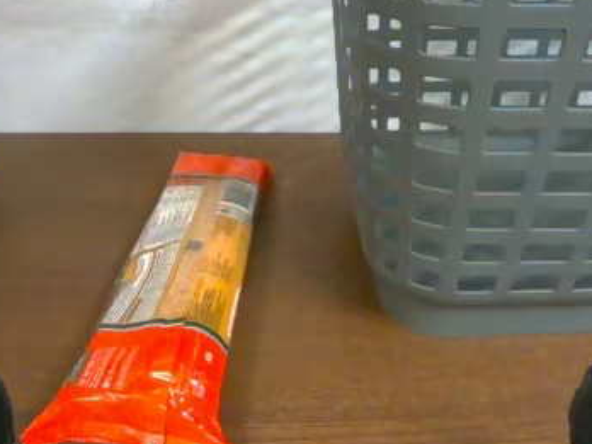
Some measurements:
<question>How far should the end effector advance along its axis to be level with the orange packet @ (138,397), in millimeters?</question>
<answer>126 millimeters.</answer>
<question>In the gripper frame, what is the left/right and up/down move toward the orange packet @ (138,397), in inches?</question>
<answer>3.1 inches left; 5.0 inches down.</answer>
